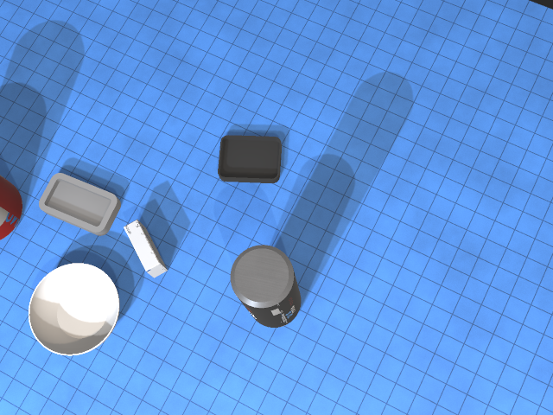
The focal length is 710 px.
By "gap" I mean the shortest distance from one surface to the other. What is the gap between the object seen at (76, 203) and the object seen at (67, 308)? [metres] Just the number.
0.037
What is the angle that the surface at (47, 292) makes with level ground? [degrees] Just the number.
51
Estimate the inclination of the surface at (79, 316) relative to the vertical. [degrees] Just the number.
90
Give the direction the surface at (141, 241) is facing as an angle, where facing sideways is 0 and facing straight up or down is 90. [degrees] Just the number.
89
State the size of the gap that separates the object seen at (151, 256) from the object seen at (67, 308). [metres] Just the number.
0.034
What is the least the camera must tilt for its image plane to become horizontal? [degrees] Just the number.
17
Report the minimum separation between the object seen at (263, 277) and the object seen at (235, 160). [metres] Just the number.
0.098
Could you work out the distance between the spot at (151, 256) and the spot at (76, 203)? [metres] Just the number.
0.116
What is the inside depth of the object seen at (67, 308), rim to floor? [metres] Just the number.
0.025
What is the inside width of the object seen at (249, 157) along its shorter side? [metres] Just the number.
0.046
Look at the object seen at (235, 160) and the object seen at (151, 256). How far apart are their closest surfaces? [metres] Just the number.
0.093
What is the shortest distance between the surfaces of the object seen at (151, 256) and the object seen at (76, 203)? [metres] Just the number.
0.026
